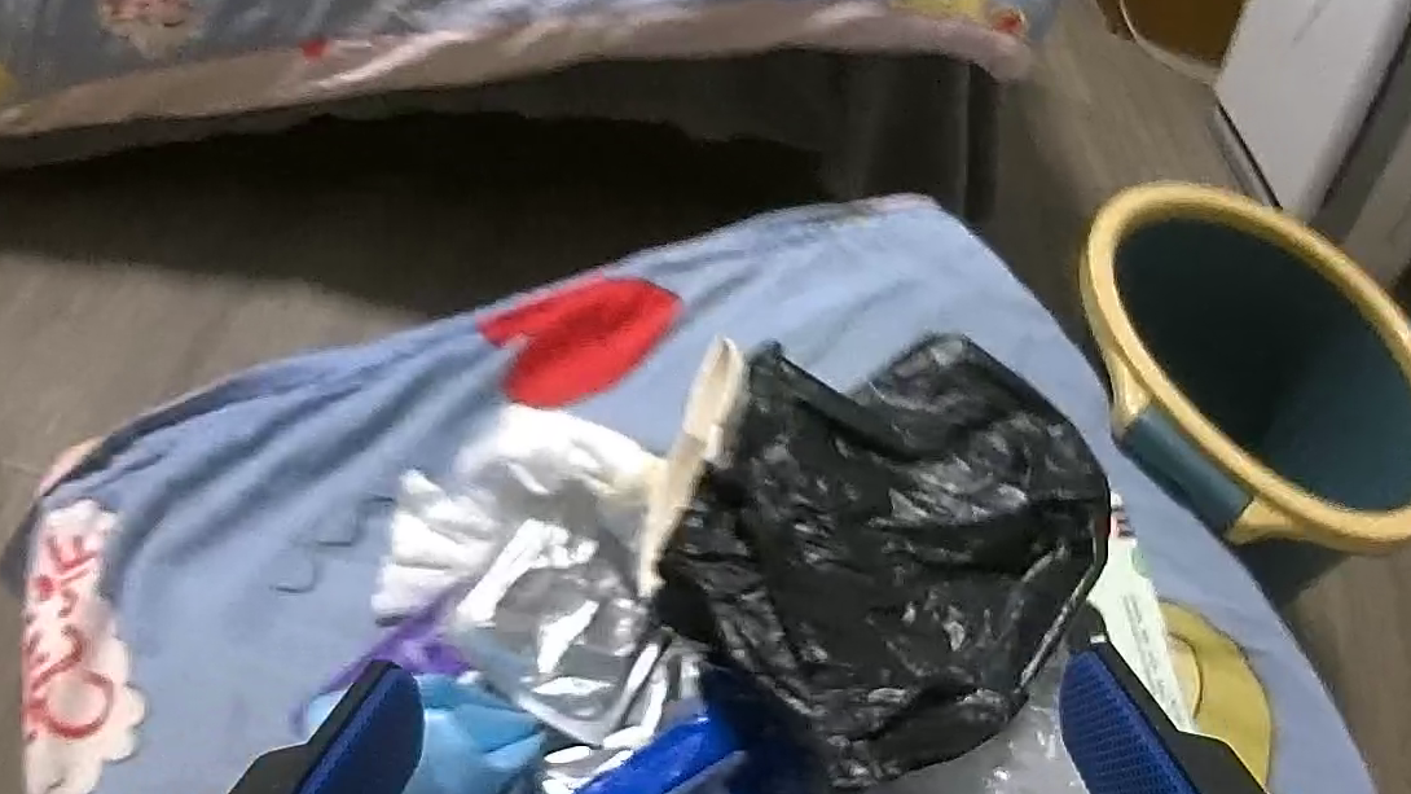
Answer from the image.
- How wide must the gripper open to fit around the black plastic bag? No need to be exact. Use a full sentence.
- The span of the black plastic bag from edge to edge is 10 cm.
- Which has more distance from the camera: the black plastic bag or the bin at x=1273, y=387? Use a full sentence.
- Between the bin at x=1273, y=387 and the black plastic bag, the more distant from the lens is the bin.
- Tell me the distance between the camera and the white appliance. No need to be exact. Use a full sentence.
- Looking through the camera, the white appliance is about 75 cm away.
